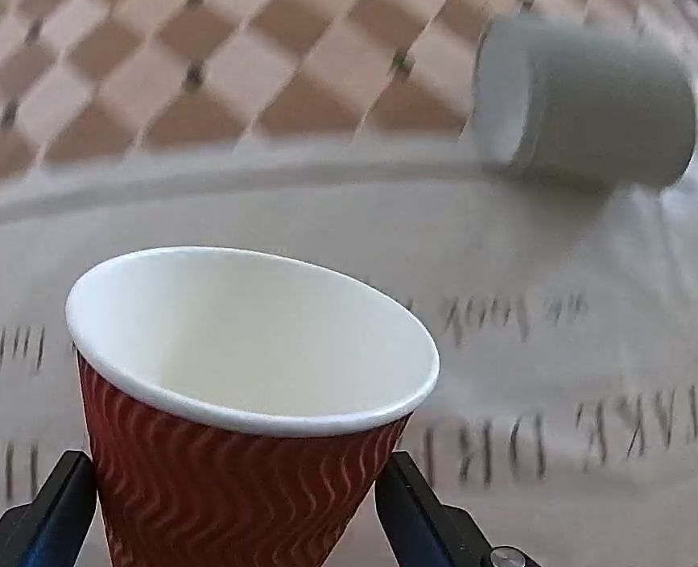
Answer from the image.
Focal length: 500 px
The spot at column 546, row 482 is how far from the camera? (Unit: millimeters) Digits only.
201
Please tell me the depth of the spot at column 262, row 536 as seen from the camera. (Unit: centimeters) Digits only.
8.0
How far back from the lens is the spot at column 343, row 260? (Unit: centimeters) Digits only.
22.7
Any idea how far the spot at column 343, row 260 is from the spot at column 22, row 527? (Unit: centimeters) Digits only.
17.9
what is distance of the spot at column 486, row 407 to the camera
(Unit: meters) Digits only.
0.210
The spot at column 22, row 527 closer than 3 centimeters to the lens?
No.
